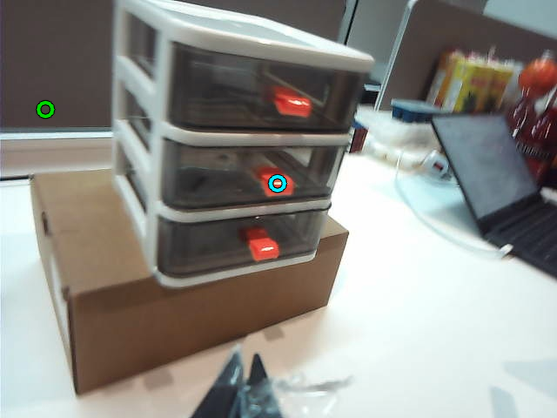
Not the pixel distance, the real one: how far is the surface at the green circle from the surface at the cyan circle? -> About 510 mm
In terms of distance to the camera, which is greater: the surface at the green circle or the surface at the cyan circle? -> The surface at the green circle
